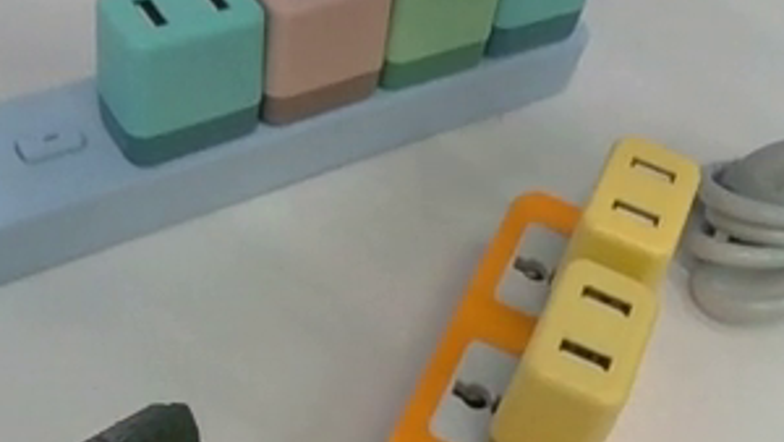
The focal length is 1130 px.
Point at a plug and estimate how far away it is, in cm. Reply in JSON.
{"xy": [184, 19], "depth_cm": 29.7}
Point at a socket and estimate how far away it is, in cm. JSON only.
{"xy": [24, 187], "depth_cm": 30.8}
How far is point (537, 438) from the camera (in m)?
0.270
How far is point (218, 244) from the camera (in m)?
0.345
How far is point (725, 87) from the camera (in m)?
0.457
